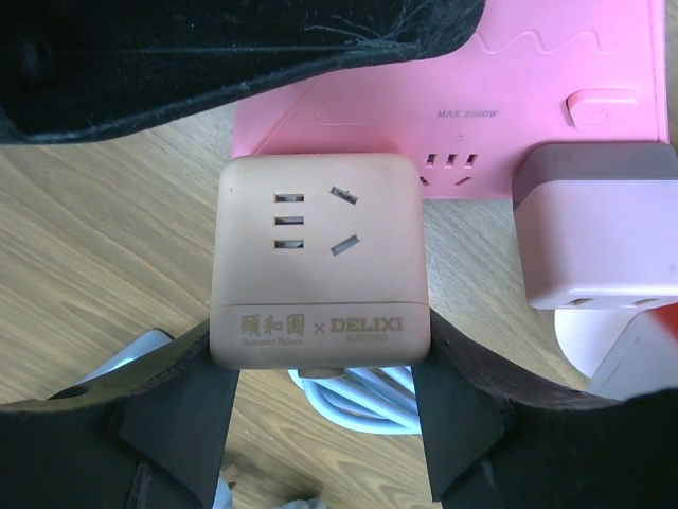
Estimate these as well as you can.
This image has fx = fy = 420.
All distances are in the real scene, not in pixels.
the point at [438, 486]–the point at [362, 165] distance: 90 mm
peach square socket cube visible: yep
